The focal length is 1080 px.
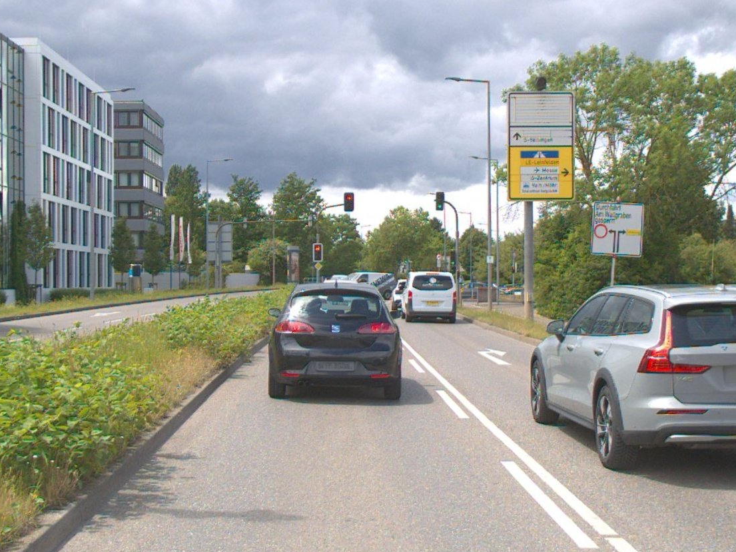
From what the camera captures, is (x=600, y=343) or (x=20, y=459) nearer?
(x=20, y=459)

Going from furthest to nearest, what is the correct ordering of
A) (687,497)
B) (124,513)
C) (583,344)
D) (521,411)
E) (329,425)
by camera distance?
(521,411) > (329,425) > (583,344) > (687,497) > (124,513)

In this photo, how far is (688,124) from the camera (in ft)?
195

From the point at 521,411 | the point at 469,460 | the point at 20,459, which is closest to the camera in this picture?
the point at 20,459

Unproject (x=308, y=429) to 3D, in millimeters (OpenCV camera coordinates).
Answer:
(-613, 1492, 10973)

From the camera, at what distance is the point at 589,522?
685 centimetres

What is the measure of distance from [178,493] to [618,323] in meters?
4.29

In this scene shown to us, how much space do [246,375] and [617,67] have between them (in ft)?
136

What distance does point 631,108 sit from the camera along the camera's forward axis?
5716 centimetres

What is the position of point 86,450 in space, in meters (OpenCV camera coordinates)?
(-1.92, 1.13, 7.31)

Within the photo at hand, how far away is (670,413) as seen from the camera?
7987 millimetres

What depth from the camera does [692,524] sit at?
6859 mm

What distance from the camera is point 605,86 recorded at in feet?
169

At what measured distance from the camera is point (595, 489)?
8.04 m

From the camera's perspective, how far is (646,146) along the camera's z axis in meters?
51.4

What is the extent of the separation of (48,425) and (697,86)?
53.5 m

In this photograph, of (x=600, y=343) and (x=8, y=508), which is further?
(x=600, y=343)

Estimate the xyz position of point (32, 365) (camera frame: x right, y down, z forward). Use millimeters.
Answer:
(-2671, 679, 8531)

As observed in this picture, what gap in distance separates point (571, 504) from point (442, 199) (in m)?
52.6

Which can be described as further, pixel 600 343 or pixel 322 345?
pixel 322 345

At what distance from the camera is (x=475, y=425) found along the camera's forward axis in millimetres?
11498

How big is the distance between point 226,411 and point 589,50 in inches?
1779

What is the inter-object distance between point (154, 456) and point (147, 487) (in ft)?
3.89
